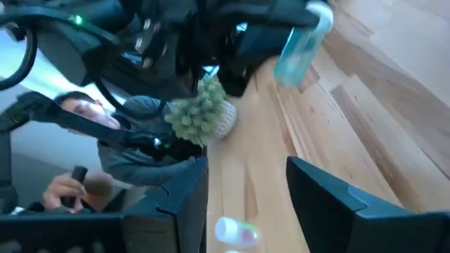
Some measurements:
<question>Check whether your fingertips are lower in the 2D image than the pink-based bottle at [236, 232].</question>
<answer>No.</answer>
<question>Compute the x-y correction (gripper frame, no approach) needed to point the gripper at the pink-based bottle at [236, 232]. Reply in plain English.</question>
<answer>0.2 centimeters to the left and 19.2 centimeters down to line up with the pink-based bottle at [236, 232].</answer>
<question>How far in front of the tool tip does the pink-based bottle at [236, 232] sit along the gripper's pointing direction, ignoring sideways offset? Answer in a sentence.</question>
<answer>The pink-based bottle at [236, 232] is 14.6 centimeters ahead.</answer>
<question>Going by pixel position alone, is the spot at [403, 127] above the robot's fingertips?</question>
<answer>Yes.</answer>
